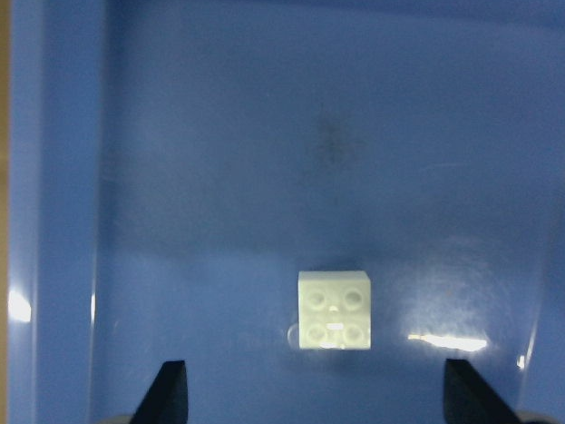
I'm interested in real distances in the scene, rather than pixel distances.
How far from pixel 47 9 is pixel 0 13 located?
0.150 ft

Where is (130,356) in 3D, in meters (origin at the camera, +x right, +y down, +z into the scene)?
(-0.076, 0.072, 0.210)

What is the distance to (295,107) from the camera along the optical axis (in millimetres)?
192

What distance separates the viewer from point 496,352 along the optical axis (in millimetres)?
197

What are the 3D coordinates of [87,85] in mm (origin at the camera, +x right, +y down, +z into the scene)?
(-89, -58, 193)

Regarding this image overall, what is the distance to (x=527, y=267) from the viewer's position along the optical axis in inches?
7.54

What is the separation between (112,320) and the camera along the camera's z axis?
0.209 meters

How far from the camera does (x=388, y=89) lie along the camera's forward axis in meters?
0.188

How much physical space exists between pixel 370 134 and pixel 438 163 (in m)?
0.033

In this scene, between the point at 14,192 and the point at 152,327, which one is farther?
the point at 152,327

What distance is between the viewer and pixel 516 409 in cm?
19.9

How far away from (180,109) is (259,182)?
50mm

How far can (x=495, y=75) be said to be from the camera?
18.4 centimetres

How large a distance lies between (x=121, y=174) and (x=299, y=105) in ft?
0.297

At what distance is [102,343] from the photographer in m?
0.211

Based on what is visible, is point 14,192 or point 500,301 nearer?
point 14,192

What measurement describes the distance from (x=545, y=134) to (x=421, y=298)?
0.091 metres

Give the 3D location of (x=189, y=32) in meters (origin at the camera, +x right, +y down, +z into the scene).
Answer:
(-0.042, -0.082, 0.191)

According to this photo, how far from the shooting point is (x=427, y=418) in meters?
0.203

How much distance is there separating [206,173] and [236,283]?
0.054m

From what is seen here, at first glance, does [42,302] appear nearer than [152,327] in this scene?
Yes
